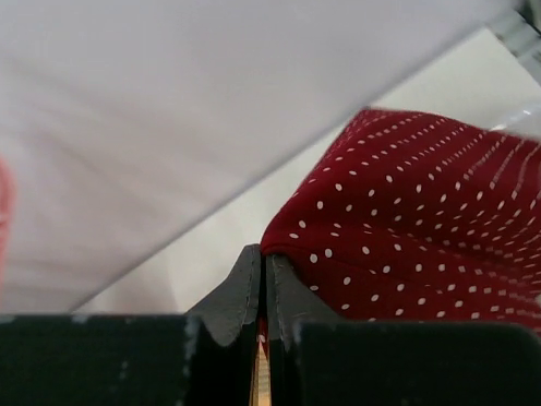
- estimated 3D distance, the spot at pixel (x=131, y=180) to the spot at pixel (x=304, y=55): 315 millimeters
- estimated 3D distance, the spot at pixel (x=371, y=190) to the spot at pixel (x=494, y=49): 420 millimeters
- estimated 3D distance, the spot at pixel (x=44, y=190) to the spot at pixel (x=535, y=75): 644 millimeters
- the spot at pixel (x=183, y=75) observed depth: 491 millimeters
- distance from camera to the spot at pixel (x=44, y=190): 599 millimeters
